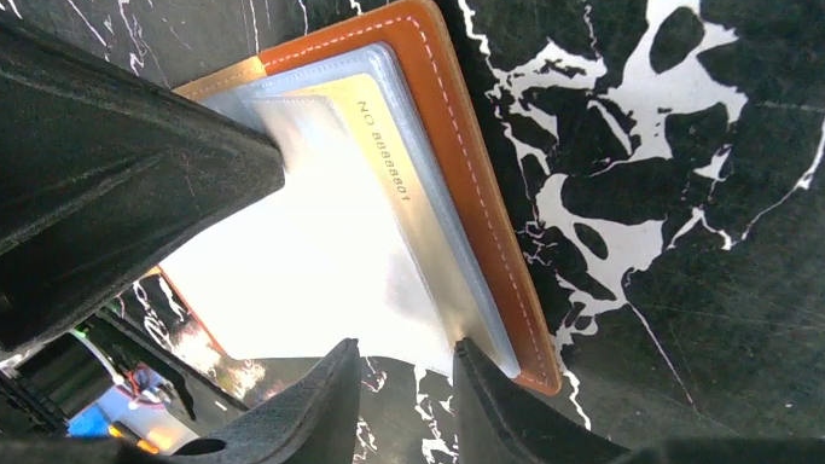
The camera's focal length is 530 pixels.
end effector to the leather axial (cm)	2
